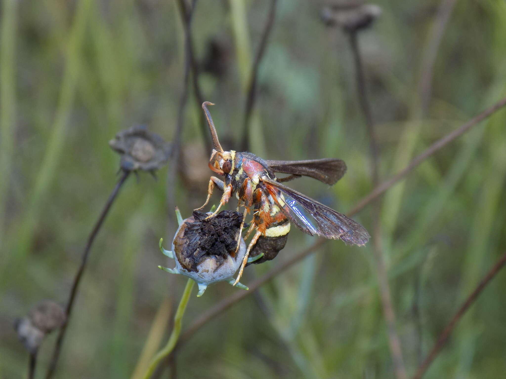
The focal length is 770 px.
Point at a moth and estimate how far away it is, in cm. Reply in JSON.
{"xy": [277, 197], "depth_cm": 9.1}
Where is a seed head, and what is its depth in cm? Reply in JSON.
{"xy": [140, 149], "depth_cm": 9.8}
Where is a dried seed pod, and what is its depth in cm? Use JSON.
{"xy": [208, 248], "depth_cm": 8.3}
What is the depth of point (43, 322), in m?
0.098
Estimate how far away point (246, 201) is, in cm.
9.3
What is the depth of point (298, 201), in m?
0.091
